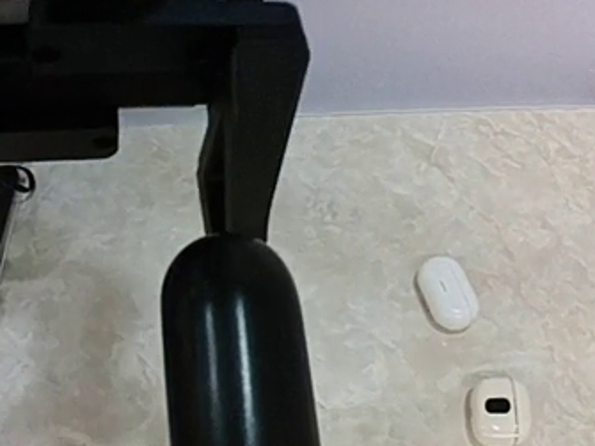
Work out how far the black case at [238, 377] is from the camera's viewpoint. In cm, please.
around 8.7 centimetres
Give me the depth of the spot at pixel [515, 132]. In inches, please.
around 25.0 inches
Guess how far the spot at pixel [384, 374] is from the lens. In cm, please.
around 44.9 centimetres
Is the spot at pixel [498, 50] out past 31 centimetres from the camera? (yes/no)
yes
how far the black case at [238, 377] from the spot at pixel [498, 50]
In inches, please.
around 26.1 inches
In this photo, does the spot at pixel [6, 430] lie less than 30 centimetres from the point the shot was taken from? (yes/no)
no
